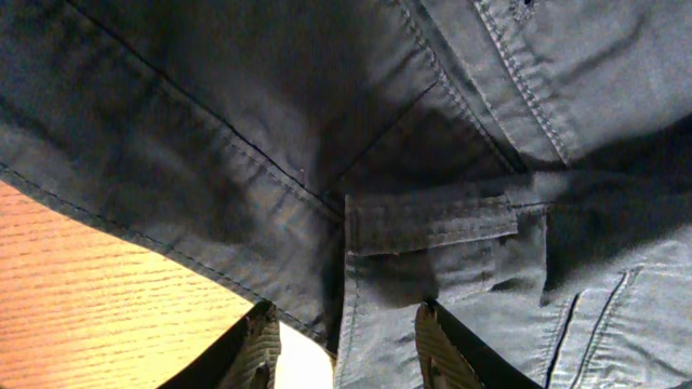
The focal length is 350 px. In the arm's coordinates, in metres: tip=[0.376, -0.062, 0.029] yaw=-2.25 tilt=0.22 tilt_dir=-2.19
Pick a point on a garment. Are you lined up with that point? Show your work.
Garment: pixel (371, 155)
Where the gripper would land: (326, 253)
Error right in the picture: about 0.016 m
Error up in the picture: about 0.034 m
Picture right, in the arm's axes = (cos(yaw), sin(yaw)) = (cos(-2.25), sin(-2.25)) = (-0.628, -0.778)
Picture up, in the arm's axes = (-sin(yaw), cos(yaw)) = (0.778, -0.628)
Move = error right * picture right + error up * picture up = 0.016 * (-0.628, -0.778) + 0.034 * (0.778, -0.628) = (0.016, -0.034) m
Target = tip + move = (0.376, -0.062) + (0.016, -0.034) = (0.392, -0.096) m
Distance to move = sqrt(0.016^2 + (-0.034)^2) = 0.038 m
Lined up (within 0.02 m)? 0.038 >= 0.02, so no
